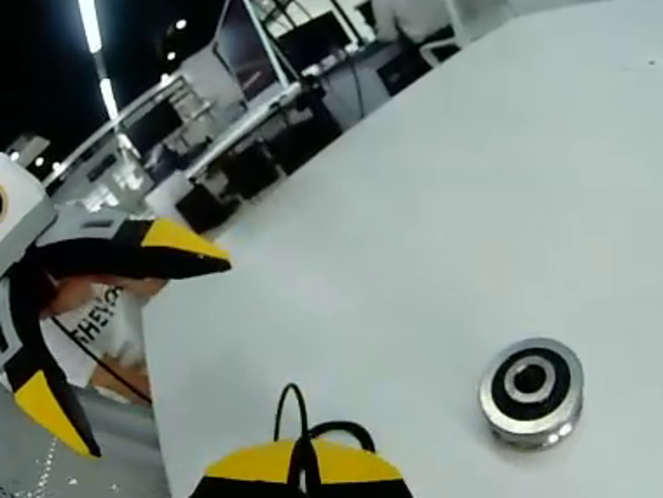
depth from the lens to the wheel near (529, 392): 114 mm
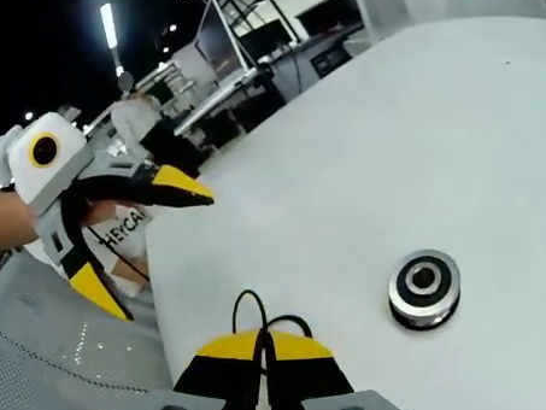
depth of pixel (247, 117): 2288 mm
